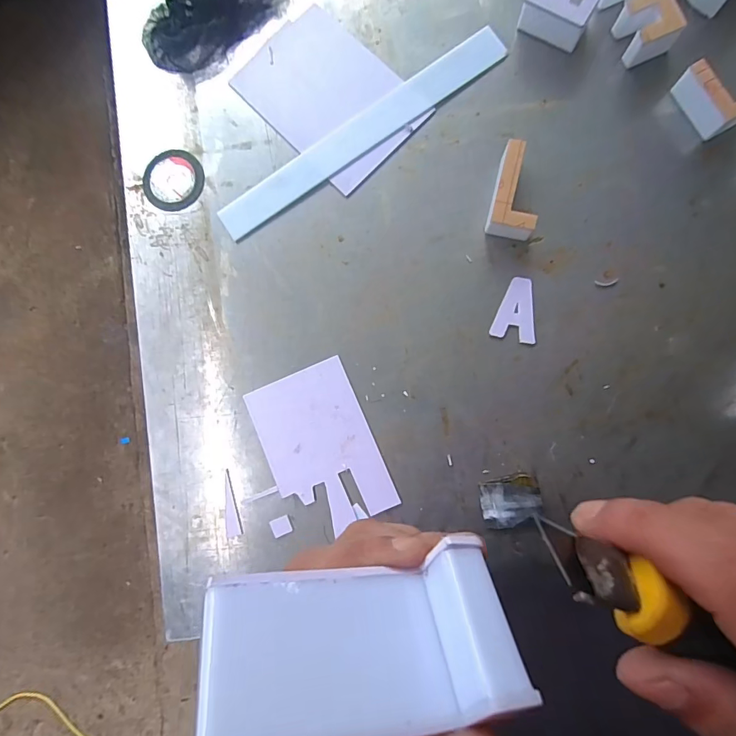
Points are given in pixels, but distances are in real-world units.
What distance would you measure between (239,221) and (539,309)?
43.1 cm

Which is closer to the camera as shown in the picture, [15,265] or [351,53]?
[351,53]

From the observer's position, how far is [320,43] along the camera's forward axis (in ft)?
2.096

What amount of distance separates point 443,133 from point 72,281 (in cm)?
142.2

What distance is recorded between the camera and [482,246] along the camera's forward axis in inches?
23.50

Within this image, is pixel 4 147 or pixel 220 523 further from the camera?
pixel 4 147

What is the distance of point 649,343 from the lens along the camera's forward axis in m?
0.559

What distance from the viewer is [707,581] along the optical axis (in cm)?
11.2

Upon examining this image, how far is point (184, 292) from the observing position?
626mm

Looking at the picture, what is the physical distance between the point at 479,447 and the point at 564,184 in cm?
37.3

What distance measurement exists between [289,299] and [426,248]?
0.657 ft

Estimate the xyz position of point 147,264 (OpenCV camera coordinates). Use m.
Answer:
(-0.317, -0.149, 0.635)

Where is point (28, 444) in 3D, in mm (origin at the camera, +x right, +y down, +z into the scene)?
(-1136, 256, 1482)

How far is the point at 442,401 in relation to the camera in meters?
0.577

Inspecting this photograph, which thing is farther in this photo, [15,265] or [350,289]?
[15,265]

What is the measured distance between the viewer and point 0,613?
5.008 ft

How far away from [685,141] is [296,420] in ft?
2.129

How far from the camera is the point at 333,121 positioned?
2.062 ft

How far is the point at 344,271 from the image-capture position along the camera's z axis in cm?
61.0

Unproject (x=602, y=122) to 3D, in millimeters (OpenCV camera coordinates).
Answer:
(317, -332, 597)

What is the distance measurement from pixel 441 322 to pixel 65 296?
1.472 m
